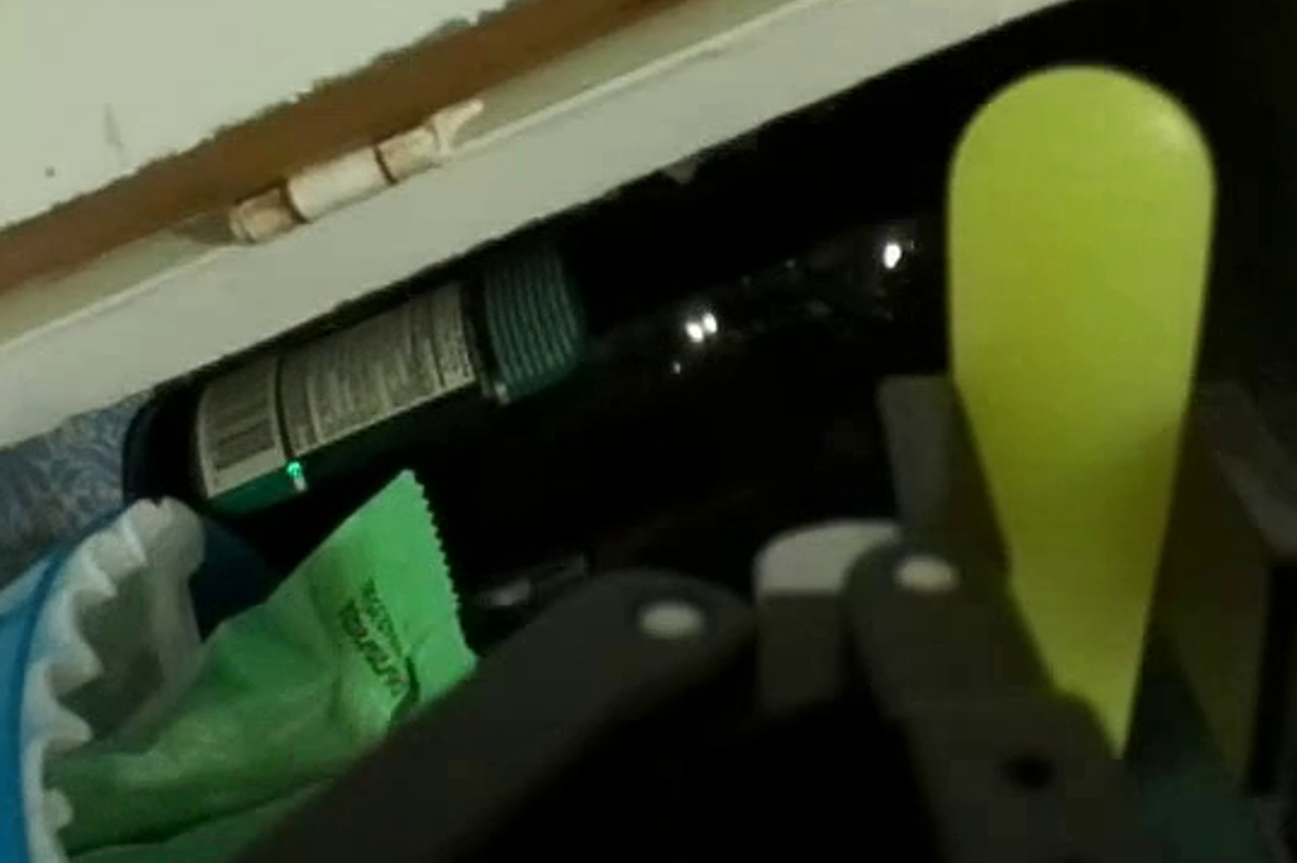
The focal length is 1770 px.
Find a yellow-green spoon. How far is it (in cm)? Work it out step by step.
Position in the image: (1076, 210)
Opposite edges: (958, 390), (1183, 415)
Span in the image = √((1183 - 958)² + (415 - 390)²) = 226 px
Physical span ≈ 2.0 cm
Depth = focal length · physical span / span in the image = 1770 · 2.0 / 226 = 15.7 cm
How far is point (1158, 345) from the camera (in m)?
0.158
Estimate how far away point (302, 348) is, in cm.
40.4
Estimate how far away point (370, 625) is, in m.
0.317
